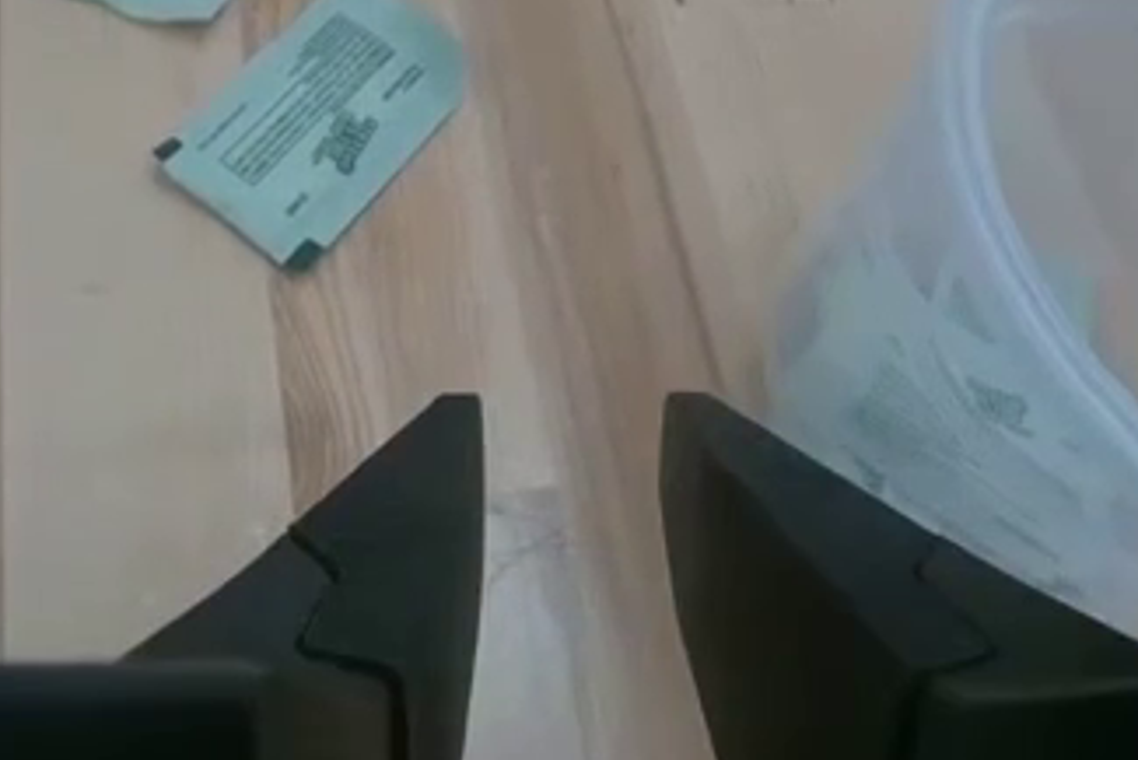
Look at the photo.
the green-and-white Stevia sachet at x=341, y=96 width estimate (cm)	3.6
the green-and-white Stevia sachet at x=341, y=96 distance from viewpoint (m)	0.217
